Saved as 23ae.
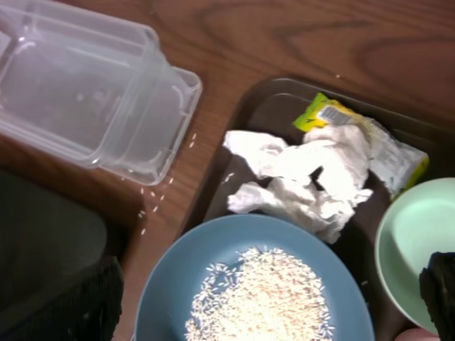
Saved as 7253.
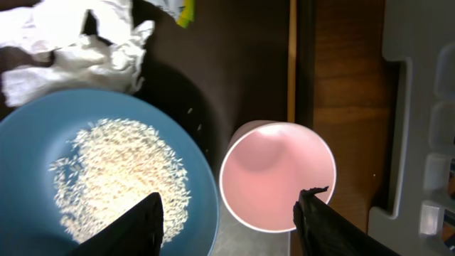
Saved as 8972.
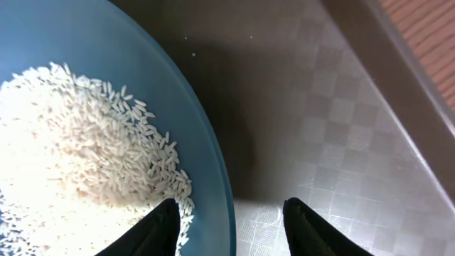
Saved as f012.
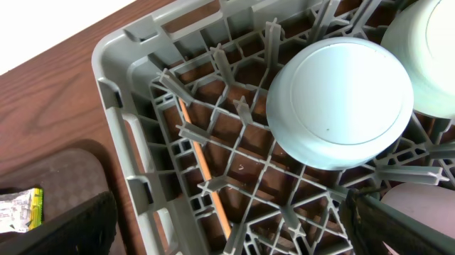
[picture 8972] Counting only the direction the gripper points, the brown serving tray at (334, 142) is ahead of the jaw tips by 37 mm.
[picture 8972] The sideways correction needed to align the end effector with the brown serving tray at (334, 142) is 57 mm to the right.
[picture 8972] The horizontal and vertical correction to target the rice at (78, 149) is 83 mm to the left and 6 mm up.
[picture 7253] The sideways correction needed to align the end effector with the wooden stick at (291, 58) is 64 mm to the right.
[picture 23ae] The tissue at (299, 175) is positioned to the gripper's right.
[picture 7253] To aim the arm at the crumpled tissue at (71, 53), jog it 130 mm to the left and 48 mm up.
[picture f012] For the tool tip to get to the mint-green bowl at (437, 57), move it 159 mm to the right, 47 mm up and 108 mm forward.
